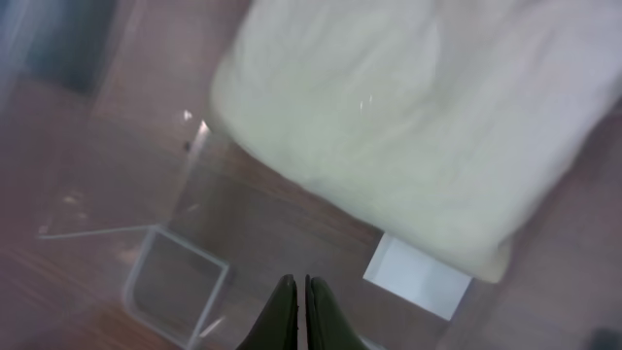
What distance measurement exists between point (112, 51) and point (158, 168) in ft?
0.35

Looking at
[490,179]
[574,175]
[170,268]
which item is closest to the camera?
[490,179]

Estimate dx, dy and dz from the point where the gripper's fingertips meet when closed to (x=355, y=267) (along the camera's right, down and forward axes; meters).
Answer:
(0.035, 0.035, 0.139)

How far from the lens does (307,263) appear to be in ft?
0.78

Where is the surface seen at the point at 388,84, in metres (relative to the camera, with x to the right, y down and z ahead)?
(0.043, -0.048, 0.169)

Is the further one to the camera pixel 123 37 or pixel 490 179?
pixel 123 37

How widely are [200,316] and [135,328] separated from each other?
5.9 centimetres

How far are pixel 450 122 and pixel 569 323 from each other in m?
0.17

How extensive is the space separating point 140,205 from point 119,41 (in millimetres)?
139

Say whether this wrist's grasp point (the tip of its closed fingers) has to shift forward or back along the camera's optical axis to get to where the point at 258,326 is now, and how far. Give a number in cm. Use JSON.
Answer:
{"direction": "back", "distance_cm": 3.2}

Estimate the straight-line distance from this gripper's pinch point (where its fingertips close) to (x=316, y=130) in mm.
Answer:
101

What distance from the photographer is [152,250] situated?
257 millimetres

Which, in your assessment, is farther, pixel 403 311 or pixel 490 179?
pixel 403 311

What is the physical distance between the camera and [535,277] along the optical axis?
21.6 cm

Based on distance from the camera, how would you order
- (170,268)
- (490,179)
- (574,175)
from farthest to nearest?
(170,268) → (574,175) → (490,179)

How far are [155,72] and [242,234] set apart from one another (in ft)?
0.49

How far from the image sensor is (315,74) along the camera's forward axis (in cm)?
17.5

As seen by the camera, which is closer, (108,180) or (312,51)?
(312,51)

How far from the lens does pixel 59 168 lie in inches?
10.59

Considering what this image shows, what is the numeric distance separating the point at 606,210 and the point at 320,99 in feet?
0.68

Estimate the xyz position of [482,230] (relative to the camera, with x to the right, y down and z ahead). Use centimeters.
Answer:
(9.0, 3.0, 16.2)

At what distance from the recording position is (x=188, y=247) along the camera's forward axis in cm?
25.3

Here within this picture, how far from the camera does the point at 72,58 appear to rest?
10.55 inches

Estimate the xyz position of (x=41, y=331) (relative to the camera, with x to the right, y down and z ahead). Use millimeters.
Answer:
(-232, 137, 272)

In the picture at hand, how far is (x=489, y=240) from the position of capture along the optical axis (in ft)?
0.54

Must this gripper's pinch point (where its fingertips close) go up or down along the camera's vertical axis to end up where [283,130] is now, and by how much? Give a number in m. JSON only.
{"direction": "up", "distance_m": 0.059}

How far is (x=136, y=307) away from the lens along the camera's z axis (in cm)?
25.9
